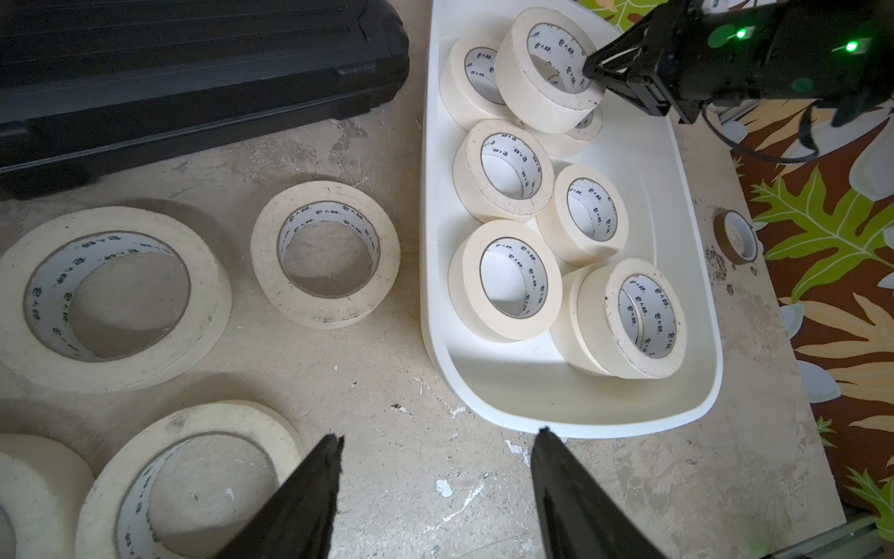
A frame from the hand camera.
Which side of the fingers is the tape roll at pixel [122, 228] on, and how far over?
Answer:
Left 0.216 metres.
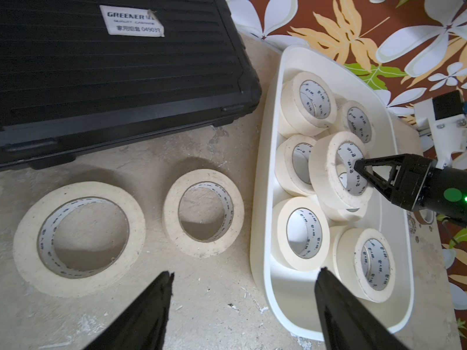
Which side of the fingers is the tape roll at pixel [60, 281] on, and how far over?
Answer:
Left 0.189 metres.
